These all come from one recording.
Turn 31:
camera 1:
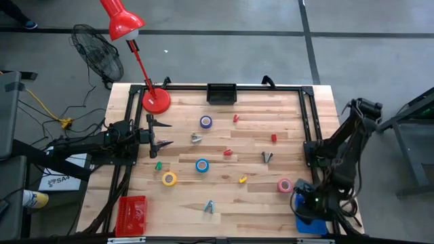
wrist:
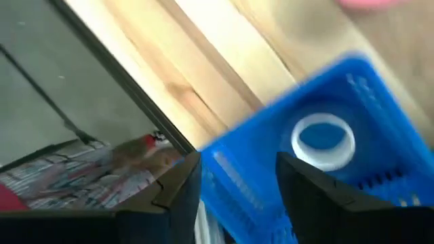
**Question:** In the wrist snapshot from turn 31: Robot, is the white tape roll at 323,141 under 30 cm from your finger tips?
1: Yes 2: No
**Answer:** 1

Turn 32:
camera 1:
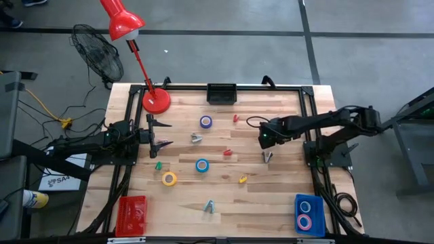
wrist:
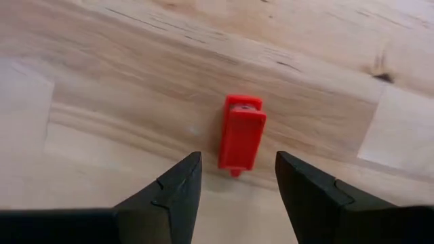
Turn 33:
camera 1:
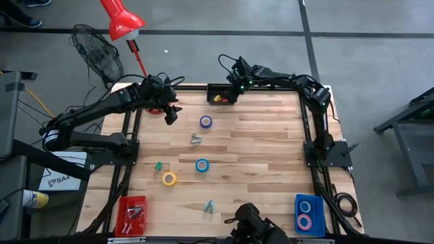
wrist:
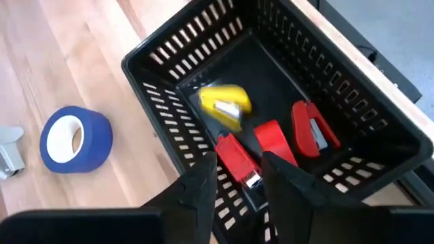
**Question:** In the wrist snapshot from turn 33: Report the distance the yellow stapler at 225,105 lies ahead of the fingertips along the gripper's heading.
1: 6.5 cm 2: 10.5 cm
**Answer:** 1

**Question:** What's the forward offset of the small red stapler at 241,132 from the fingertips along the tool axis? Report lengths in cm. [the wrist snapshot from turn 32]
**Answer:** 0.9 cm

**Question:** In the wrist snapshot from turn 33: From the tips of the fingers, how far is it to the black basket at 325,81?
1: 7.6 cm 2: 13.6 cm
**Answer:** 1

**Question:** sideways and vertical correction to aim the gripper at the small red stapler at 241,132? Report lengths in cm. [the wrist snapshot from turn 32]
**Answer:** Left 0.1 cm; up 1.1 cm

